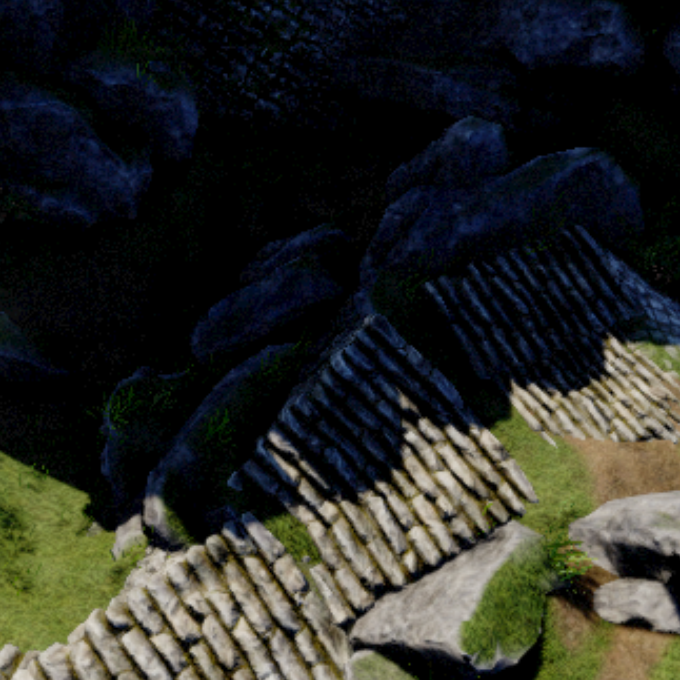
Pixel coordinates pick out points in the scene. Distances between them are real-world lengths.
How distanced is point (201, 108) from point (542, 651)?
51.0 feet

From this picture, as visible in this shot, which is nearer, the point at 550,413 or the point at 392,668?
the point at 392,668

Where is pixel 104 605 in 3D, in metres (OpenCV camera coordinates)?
(-3.50, 3.95, 9.30)

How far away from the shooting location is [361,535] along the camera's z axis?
10.6m

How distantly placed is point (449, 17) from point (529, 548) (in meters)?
13.8

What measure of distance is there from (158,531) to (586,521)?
21.6 ft

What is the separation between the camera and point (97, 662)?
838cm

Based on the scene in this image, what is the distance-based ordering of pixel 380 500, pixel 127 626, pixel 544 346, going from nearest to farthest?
pixel 127 626, pixel 380 500, pixel 544 346

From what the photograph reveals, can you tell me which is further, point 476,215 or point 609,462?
point 476,215

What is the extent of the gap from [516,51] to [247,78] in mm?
6672

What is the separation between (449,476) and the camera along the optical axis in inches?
450

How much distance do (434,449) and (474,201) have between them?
19.2 feet

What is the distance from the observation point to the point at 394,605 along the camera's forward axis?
991 cm

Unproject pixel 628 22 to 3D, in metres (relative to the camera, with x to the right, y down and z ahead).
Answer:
(6.24, -7.09, 17.14)

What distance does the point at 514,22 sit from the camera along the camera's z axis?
17.4 metres

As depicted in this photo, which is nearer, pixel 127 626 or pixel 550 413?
pixel 127 626

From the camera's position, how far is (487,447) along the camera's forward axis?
11739mm

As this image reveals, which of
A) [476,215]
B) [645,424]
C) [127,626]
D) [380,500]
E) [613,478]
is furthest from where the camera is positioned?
[476,215]

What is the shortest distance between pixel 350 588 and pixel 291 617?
1.05 m

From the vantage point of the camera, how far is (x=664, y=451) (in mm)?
12406

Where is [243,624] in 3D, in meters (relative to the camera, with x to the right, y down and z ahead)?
(-1.41, 4.06, 9.25)

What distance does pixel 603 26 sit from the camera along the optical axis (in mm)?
16796

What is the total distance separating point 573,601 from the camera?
10395 mm
